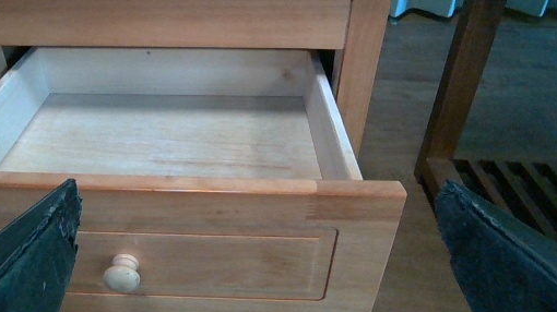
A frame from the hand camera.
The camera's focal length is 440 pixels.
Any idea how wide the round wooden knob is? (Unit: meters) Reply in plain English.
The round wooden knob measures 0.023 meters across.
Camera distance of the round wooden knob? (Unit: meters) Reply in plain English.
The round wooden knob sits 0.292 meters from the camera.
